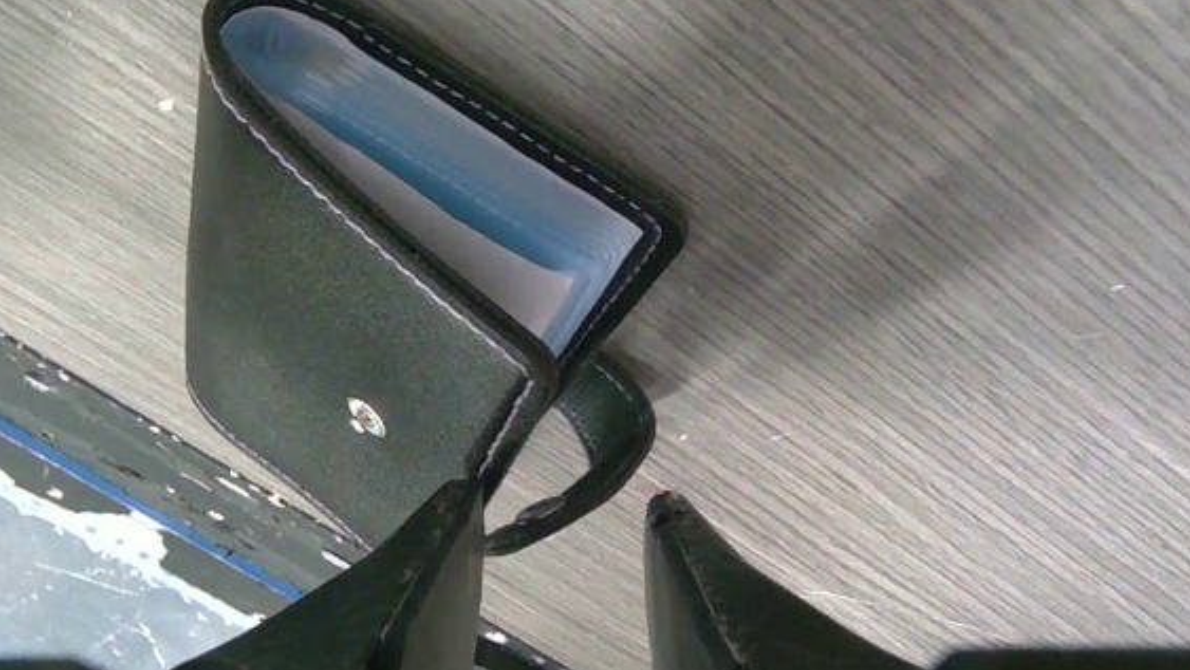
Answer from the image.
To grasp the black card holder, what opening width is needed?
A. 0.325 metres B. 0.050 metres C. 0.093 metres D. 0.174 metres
C. 0.093 metres
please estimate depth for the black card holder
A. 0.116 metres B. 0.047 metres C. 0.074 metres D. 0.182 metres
A. 0.116 metres
